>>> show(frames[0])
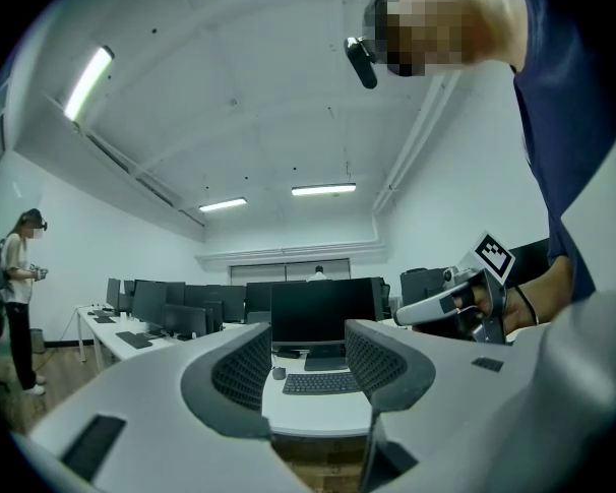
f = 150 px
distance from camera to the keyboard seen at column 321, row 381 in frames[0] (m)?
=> Roughly 0.50 m from the viewpoint.
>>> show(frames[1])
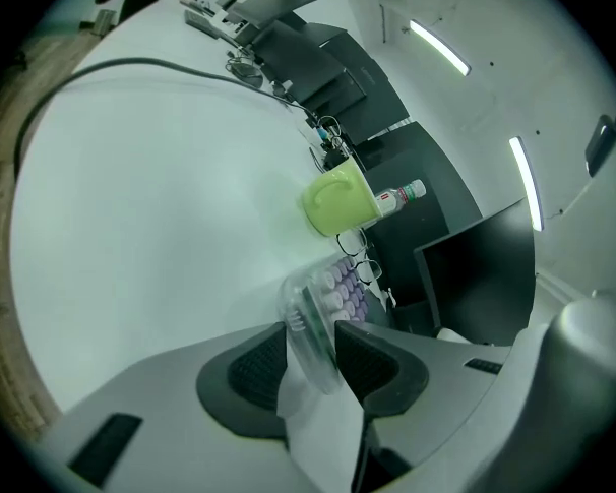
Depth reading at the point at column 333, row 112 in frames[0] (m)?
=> 1.82 m.
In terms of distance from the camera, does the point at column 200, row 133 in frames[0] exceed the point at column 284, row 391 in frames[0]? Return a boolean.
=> true
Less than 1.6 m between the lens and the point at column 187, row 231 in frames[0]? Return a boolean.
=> false
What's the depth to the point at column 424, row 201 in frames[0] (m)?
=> 2.18 m, roughly.
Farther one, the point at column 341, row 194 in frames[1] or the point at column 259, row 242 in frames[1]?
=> The point at column 341, row 194 in frames[1], by depth.
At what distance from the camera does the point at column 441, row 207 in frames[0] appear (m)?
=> Roughly 1.79 m.
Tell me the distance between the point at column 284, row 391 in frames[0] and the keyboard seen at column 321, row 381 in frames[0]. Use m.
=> Just about 0.15 m.
